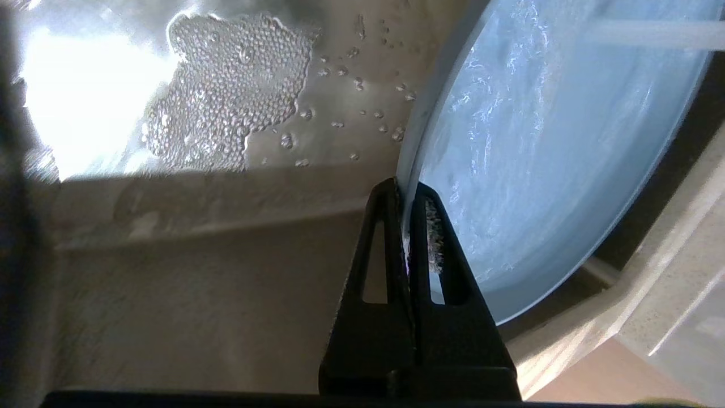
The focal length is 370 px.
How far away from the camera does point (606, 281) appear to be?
385mm

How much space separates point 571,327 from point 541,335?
41mm

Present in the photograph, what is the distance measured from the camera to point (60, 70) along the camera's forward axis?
0.20 m

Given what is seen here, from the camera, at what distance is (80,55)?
20.6 cm

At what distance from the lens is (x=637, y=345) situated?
0.46m

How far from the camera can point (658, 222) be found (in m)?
0.37

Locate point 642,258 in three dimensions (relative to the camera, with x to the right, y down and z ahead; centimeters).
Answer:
(29.3, 5.2, 38.3)

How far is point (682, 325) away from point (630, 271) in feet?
0.37

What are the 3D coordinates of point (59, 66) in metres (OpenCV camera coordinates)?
(-0.171, -0.080, 0.204)

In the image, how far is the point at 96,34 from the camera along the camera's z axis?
20.6 centimetres

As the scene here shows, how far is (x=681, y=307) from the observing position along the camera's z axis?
418 mm

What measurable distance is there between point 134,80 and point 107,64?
0.61 inches

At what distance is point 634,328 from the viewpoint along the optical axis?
454 mm
